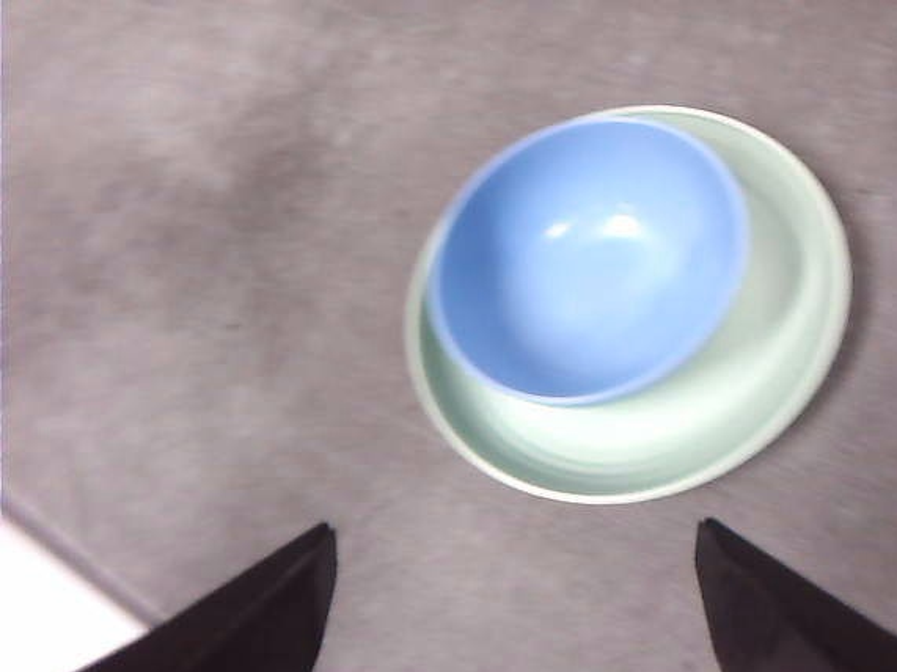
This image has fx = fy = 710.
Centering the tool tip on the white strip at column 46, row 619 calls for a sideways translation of twenty-six centimetres to the left.
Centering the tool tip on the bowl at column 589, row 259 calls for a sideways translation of four centimetres to the right.
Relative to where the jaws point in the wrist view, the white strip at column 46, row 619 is twenty centimetres down.
